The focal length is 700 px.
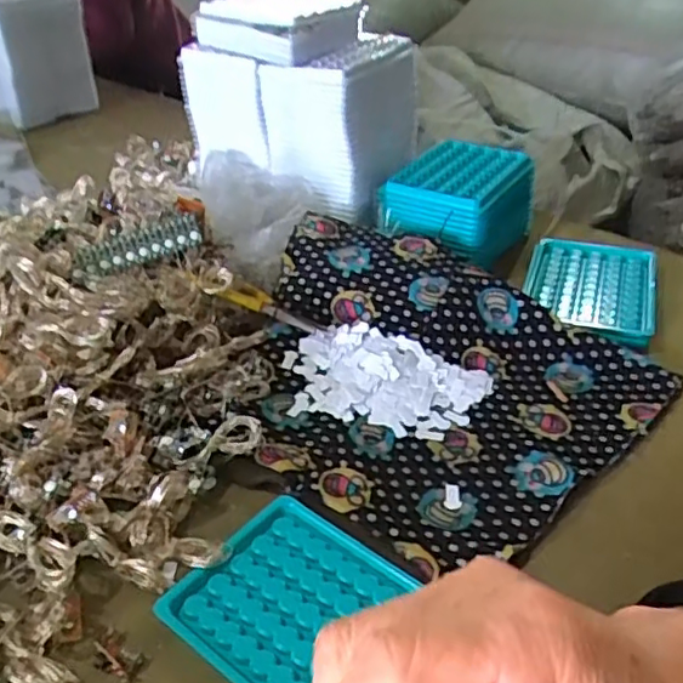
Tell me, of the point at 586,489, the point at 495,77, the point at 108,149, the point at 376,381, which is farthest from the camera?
the point at 495,77

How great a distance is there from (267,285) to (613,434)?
0.909 ft

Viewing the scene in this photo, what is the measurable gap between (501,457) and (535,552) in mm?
68

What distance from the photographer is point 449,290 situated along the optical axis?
51.3cm

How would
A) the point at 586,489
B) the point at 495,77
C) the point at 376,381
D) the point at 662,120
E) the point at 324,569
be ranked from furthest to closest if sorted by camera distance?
the point at 495,77 > the point at 662,120 > the point at 376,381 > the point at 586,489 > the point at 324,569

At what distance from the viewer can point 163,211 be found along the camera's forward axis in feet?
1.753

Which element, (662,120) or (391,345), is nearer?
(391,345)

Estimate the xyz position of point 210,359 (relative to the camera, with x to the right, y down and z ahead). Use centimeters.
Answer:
(-8.5, 1.2, 45.7)

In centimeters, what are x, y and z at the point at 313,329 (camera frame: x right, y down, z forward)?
(-2.0, -0.9, 50.7)

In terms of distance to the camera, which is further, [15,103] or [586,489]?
[15,103]

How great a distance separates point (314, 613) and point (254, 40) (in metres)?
0.450

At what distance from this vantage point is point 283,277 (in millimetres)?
545

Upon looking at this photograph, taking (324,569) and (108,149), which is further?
(108,149)

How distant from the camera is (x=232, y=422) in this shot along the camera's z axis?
42.5 centimetres

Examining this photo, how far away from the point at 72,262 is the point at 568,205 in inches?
55.36

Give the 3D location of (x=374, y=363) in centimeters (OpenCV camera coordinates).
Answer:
(2.3, 1.5, 48.6)

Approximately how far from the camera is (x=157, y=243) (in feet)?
1.642

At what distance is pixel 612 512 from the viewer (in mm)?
395

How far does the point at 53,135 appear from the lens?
0.919 metres

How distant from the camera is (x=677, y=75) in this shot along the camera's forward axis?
1.547m

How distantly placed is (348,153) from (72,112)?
1.786 ft

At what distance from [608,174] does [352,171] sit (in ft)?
4.373

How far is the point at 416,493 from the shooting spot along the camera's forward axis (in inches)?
15.86
